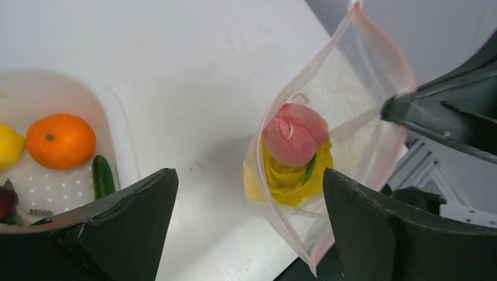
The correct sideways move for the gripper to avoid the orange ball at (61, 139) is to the right.
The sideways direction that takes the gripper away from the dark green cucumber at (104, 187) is right.
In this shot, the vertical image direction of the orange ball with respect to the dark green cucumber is up.
